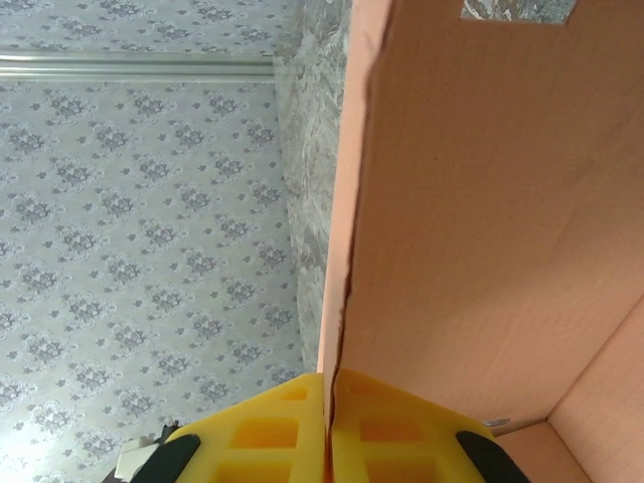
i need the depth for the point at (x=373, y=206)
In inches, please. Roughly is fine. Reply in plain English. From the lens, the point at (x=373, y=206) is about 3 in away.
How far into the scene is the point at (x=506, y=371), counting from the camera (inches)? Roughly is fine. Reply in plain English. The depth at the point at (x=506, y=371) is 5 in.
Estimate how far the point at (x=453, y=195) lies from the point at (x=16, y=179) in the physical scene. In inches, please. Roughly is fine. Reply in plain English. From the point at (x=16, y=179) to the point at (x=453, y=195) it is 30 in.
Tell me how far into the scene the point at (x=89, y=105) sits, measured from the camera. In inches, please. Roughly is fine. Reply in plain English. The camera sees the point at (x=89, y=105) at a depth of 26 in.
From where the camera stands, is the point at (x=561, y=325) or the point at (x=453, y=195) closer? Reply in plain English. Between the point at (x=561, y=325) and the point at (x=453, y=195), the lens is nearest to the point at (x=453, y=195).
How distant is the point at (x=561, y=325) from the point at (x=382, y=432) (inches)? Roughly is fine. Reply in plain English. The estimated distance from the point at (x=561, y=325) to the point at (x=382, y=432) is 3 in.
